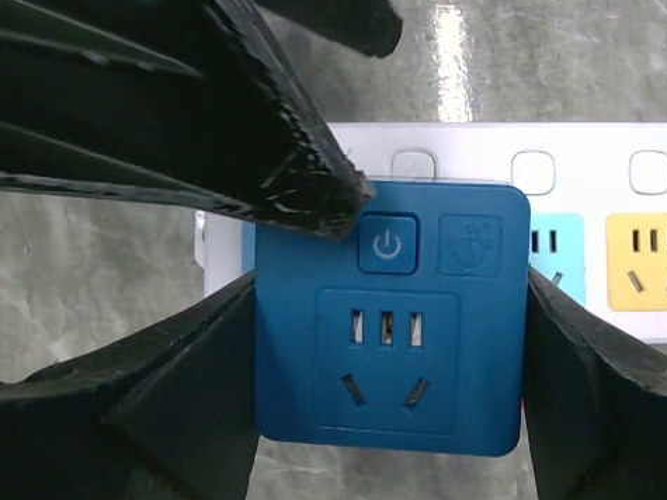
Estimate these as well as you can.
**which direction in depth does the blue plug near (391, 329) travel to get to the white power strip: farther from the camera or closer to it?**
Farther.

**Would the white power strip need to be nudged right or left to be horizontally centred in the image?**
Left.

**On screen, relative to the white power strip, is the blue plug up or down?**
Down.

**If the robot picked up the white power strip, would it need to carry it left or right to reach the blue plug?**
Left.

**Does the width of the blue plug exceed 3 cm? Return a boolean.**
True

